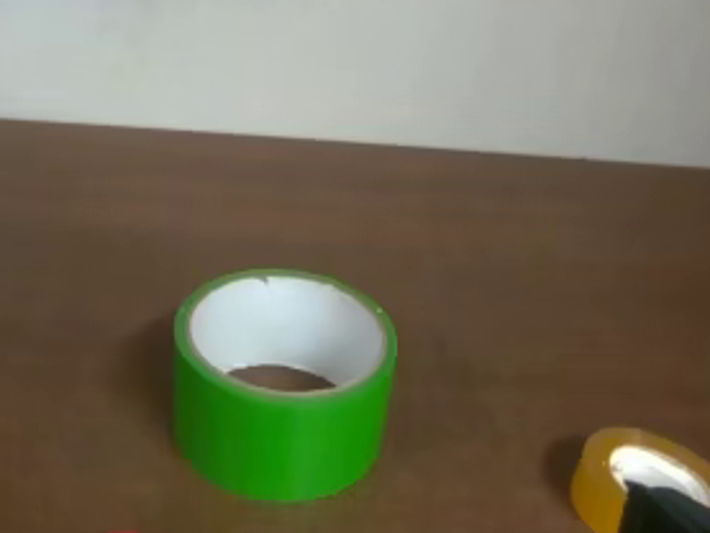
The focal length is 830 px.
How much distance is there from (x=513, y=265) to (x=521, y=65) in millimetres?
184

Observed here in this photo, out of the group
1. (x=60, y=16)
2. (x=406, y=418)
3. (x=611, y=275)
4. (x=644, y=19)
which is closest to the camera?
(x=406, y=418)

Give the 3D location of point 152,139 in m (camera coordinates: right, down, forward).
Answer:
(-0.149, -0.093, 0.595)

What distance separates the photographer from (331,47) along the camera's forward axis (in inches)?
23.54

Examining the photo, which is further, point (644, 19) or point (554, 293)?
point (644, 19)

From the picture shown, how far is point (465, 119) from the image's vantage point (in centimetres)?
63.7

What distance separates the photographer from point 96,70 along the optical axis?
0.59m

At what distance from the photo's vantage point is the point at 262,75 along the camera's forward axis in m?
0.60

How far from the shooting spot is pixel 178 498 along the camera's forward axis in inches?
12.47

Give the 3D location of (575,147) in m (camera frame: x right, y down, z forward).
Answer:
(0.163, -0.091, 0.657)

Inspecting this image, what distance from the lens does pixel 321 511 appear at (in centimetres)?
32.3

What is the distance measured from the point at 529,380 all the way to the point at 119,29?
1.222ft

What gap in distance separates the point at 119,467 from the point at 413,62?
1.278 feet

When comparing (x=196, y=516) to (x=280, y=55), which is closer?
(x=196, y=516)

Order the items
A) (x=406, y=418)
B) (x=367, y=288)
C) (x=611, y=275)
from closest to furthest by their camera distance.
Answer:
(x=406, y=418), (x=367, y=288), (x=611, y=275)

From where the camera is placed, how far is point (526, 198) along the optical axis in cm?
59.1

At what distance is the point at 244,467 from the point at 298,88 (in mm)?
360

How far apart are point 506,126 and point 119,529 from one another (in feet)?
1.46

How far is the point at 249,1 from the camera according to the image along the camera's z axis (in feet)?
1.88

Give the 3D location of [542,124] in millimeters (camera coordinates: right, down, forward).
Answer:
(137, -107, 644)

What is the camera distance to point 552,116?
2.107ft

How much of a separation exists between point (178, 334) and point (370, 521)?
10.1cm

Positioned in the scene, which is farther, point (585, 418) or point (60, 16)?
point (60, 16)
